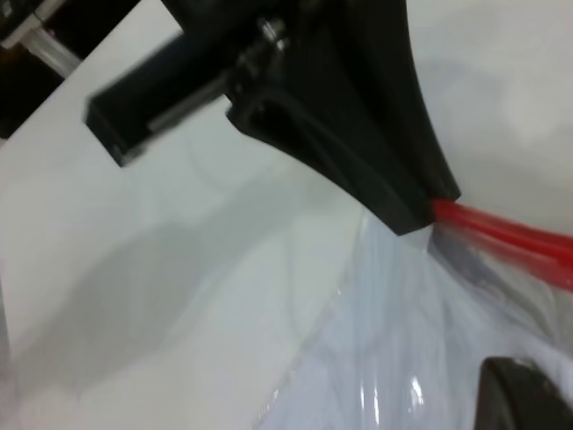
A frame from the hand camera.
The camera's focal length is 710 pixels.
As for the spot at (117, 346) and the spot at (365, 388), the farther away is the spot at (117, 346).
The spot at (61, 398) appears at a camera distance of 51.6 cm.
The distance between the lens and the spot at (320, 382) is 38.6 cm.
